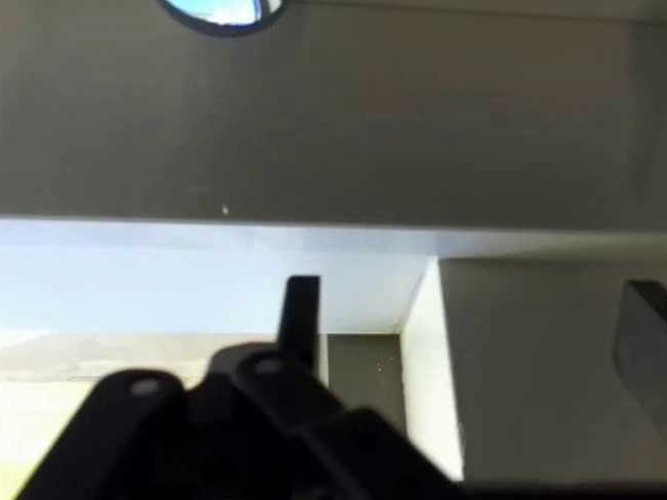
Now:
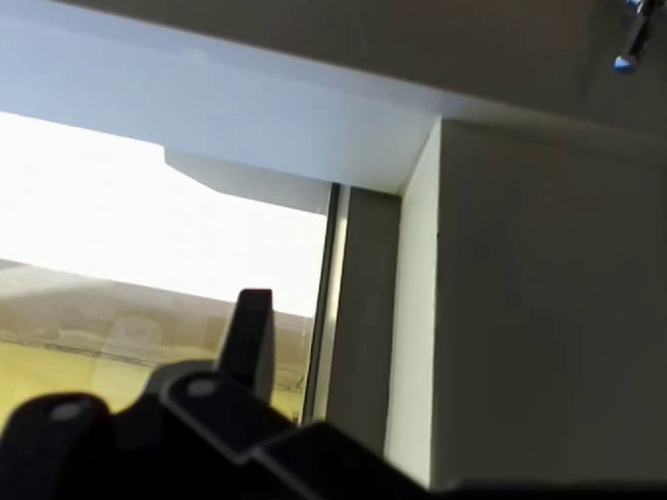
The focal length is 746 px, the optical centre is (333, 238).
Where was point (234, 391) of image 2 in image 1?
on the gripper
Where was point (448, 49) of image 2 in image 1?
[433, 154]
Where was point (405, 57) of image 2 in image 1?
[369, 184]
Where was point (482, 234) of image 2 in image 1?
[531, 444]
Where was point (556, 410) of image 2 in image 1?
out of view
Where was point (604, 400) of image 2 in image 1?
out of view
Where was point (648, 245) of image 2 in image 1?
out of view
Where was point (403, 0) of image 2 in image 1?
[354, 87]
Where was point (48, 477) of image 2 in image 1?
on the gripper
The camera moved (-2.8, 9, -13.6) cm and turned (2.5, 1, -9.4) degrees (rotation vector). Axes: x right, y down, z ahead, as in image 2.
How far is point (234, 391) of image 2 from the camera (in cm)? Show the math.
In image 1: it moves with the camera, so can't triangulate
Depth by eye ≈ 11.5 cm
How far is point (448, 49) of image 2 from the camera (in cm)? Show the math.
In image 1: (433, 154)
Lens distortion: small
Corrected for the turn = (433, 154) rotated by (-2.5, -1, 9.4) degrees = (429, 203)
Disparity in y = 203 − 49 = 154 px
Pixels from centre = 203 − 238 = -35 px
Depth = (focal length × move down − pixels from centre × move ahead) / disparity = (746 × 9 − (-35) × (-13.6)) / 154 = (6714 − 476) / 154 = 6238 / 154 = 40.5 cm
